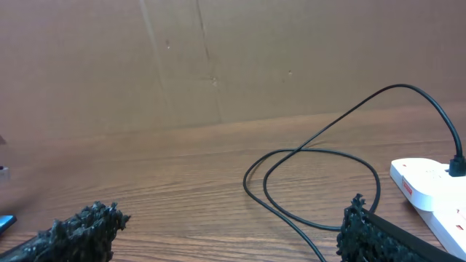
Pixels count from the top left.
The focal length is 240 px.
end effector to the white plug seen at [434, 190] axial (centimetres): 13
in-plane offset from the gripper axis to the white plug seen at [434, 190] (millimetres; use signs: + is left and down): [-217, 92]
